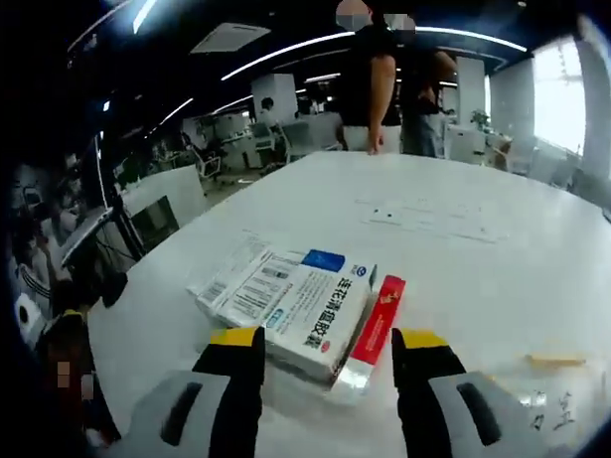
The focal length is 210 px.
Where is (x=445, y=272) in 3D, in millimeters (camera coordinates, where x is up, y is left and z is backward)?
(-62, -200, -249)

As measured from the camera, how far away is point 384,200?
1.510 ft

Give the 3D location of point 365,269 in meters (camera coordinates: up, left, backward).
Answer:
(-0.041, -0.060, -0.204)

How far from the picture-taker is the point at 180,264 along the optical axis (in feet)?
1.23

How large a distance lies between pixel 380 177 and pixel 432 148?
3.165 ft

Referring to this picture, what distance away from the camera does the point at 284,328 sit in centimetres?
16.0

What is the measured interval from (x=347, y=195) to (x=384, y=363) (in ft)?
1.34

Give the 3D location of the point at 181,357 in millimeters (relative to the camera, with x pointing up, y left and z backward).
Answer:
(-162, 167, -200)

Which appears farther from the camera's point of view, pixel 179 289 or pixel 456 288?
pixel 179 289

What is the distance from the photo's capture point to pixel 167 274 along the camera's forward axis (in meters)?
0.35

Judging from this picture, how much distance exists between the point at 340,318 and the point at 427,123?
1.47 metres

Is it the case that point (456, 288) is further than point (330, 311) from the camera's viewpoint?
Yes

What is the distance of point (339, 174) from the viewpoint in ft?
2.15

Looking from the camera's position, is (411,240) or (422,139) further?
(422,139)

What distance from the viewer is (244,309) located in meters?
0.19

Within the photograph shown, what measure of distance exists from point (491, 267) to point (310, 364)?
11.86 inches

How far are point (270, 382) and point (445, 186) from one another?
0.60 metres

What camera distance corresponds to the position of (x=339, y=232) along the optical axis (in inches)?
14.89

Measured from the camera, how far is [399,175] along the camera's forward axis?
1.917ft

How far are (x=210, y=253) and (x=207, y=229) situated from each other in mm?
116

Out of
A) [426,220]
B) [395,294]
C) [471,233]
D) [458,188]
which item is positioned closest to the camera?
[395,294]

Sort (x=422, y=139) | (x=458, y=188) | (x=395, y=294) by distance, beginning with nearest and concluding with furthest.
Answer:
(x=395, y=294) → (x=458, y=188) → (x=422, y=139)

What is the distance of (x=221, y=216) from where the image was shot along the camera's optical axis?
0.54m
